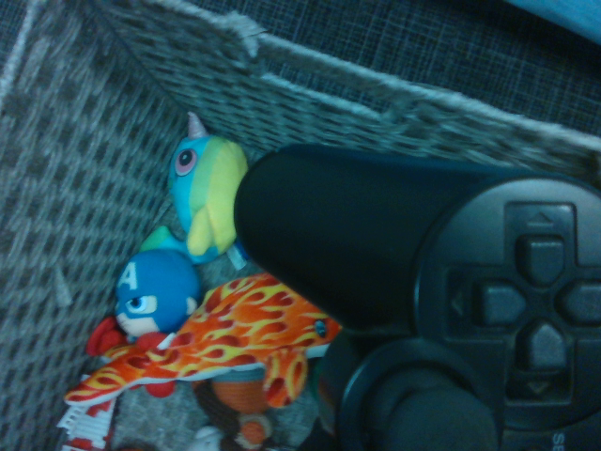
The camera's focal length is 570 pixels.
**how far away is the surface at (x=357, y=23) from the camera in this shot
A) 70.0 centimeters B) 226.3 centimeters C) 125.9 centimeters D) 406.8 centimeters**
A

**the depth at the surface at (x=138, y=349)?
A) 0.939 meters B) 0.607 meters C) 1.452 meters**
B

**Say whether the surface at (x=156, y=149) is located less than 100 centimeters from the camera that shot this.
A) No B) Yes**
B

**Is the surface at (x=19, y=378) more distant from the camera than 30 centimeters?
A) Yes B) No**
A

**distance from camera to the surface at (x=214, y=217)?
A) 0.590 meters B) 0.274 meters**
A

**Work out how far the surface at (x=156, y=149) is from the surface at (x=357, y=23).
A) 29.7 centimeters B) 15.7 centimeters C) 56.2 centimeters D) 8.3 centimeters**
A

